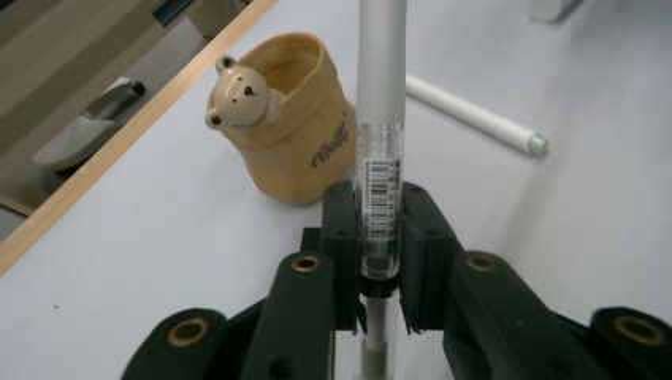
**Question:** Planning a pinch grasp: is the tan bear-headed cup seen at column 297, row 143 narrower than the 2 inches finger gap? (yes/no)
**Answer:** No

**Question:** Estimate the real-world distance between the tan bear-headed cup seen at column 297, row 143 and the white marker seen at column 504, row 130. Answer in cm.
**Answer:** Around 12 centimeters.

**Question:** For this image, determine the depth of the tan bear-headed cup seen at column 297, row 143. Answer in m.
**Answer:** Estimated at 0.19 meters.

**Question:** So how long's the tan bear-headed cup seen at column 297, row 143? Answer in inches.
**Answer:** About 4 inches.

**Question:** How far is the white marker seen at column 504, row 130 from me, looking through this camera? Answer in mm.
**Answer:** The white marker seen at column 504, row 130 sits about 202 millimeters away.

